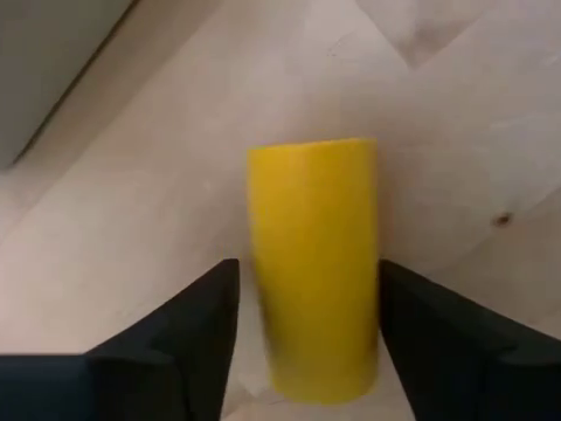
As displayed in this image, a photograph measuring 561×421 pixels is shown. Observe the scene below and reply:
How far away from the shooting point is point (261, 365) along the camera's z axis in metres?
0.114

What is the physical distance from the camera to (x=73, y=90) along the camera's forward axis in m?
0.104

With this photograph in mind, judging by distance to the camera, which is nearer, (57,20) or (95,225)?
(57,20)

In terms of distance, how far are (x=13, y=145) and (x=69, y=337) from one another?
63 mm

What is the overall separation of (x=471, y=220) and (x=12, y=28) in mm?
110

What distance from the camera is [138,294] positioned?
11.5 centimetres

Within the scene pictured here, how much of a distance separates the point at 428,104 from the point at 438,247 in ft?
0.119

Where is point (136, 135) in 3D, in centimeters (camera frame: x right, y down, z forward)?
(-4.0, -2.1, 10.4)

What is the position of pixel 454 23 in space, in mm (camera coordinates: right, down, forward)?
(40, -43, 89)

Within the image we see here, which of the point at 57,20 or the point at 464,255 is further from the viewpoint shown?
the point at 464,255

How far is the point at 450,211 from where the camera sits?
0.097 m

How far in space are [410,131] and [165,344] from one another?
0.074 metres

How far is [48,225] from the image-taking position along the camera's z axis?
0.114 metres

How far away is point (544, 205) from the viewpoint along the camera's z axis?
0.094m

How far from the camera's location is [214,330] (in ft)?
0.257

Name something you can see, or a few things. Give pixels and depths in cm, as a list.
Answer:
- yellow cylinder (314, 263): 8.0 cm

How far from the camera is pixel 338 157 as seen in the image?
7.8 centimetres
